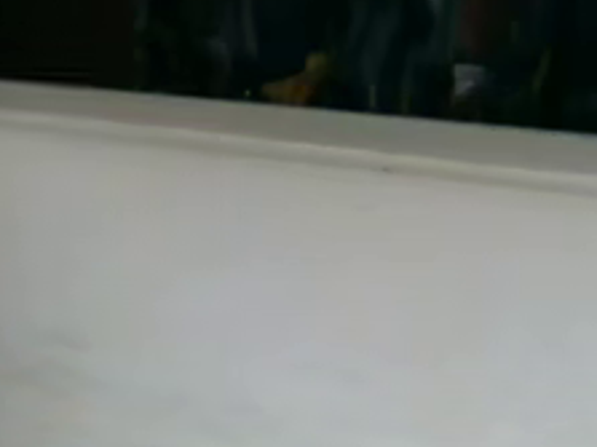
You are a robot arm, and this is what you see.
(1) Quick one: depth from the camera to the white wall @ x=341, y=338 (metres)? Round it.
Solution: ~0.67 metres
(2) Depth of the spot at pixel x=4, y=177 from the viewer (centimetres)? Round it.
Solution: ~76 centimetres
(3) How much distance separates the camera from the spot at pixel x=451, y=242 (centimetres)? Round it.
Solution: ~61 centimetres
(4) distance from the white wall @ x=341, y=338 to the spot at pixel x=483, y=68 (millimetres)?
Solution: ~226 millimetres
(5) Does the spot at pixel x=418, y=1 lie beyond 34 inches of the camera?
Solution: no
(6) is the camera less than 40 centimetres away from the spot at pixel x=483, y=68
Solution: no
